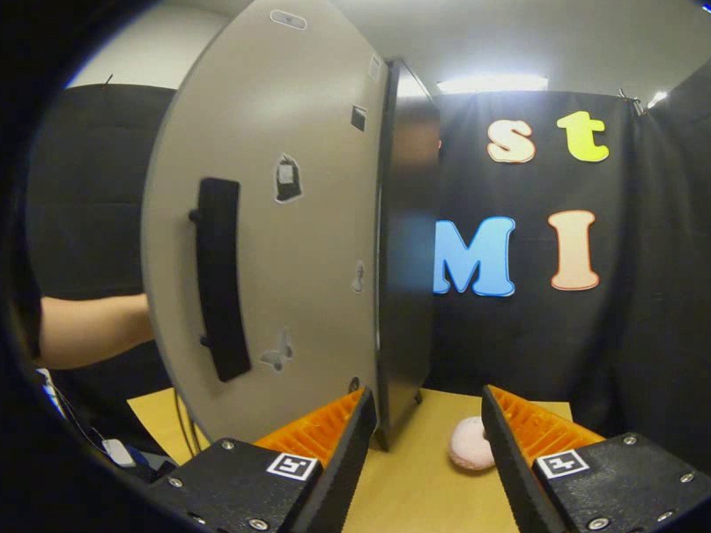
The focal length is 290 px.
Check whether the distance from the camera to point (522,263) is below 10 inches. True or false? False.
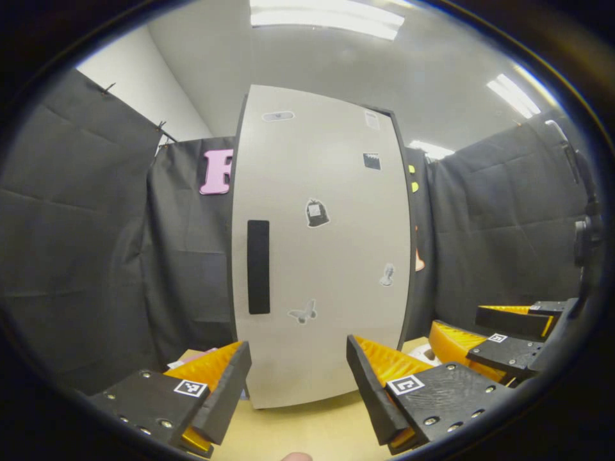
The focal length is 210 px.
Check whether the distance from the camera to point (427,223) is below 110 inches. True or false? True.
